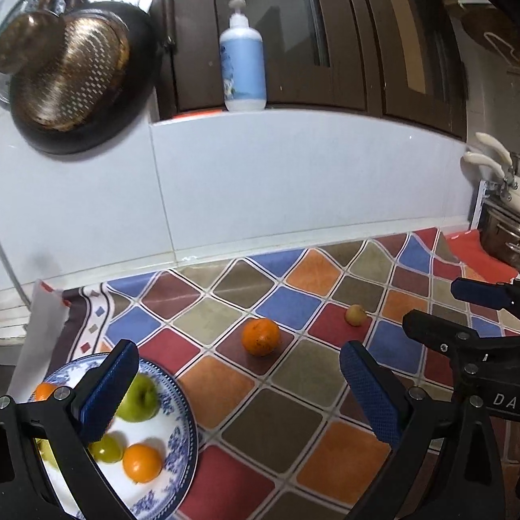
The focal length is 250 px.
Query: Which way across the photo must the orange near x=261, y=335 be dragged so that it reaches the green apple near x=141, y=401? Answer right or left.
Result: left
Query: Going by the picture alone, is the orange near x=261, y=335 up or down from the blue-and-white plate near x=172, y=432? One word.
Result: up
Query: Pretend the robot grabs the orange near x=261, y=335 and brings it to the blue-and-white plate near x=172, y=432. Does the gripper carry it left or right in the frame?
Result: left
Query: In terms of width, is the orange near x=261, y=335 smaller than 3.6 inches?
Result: Yes
